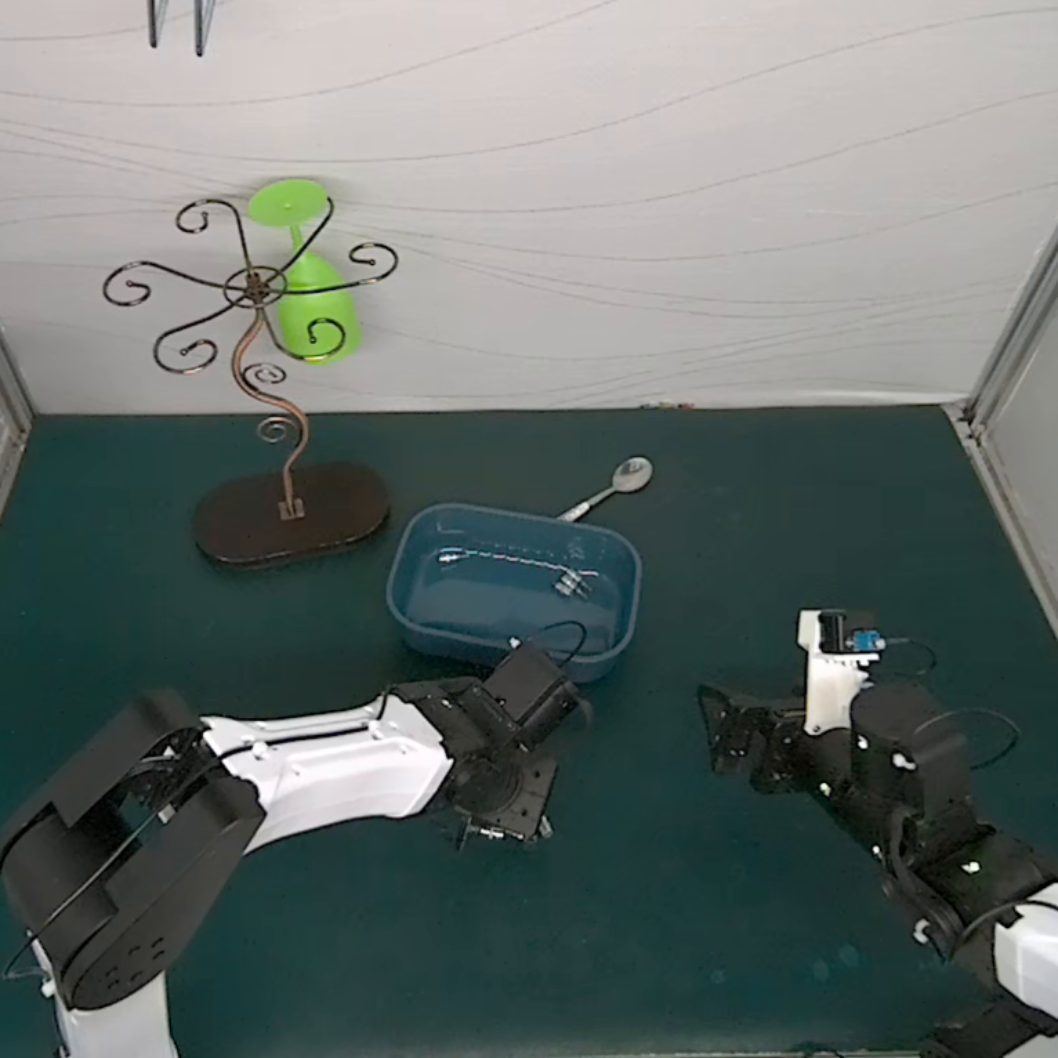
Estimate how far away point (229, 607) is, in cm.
108.5
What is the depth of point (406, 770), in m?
0.620
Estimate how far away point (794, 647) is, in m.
0.771
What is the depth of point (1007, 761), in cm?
66.7
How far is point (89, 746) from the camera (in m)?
0.504
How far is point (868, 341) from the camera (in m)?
1.208
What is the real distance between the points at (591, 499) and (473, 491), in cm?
13.6
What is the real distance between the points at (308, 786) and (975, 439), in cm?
105.0
